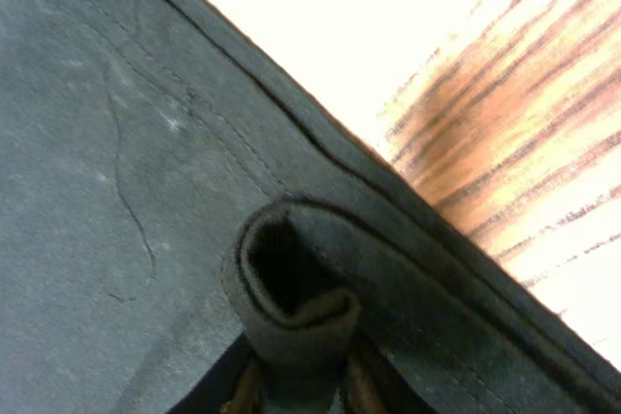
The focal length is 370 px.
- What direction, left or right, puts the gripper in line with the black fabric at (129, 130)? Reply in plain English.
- Relative to the gripper, the black fabric at (129, 130) is on the left.
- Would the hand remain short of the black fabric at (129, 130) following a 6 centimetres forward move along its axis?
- nope
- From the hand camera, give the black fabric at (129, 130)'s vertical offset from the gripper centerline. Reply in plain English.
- Relative to where the jaws point in the wrist view, the black fabric at (129, 130) is 4.6 centimetres up.
